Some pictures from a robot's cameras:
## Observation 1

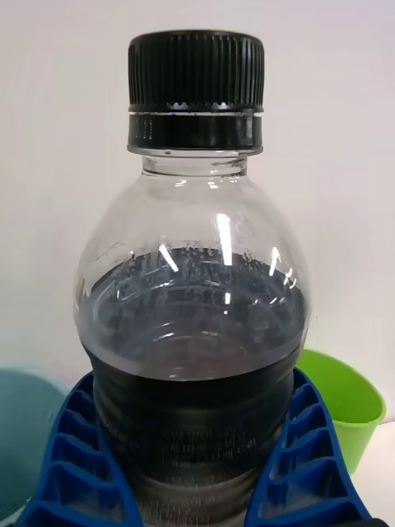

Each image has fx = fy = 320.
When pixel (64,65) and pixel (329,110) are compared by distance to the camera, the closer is pixel (64,65).
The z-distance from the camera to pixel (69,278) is 31.4 cm.
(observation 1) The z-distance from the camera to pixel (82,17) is 25.5 cm.
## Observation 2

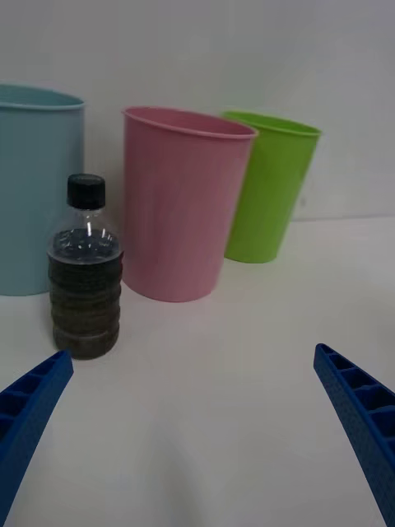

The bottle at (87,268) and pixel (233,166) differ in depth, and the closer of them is the bottle at (87,268).
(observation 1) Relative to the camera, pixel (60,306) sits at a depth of 32.2 cm.
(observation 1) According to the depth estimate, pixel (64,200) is 29.1 cm from the camera.
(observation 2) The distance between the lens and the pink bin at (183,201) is 35.9 cm.
